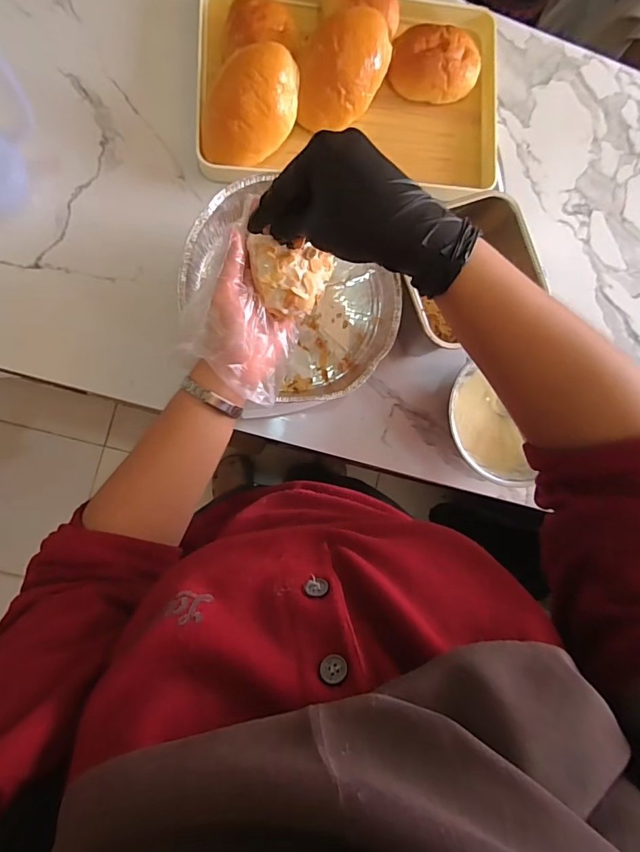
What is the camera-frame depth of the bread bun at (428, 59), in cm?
52.3
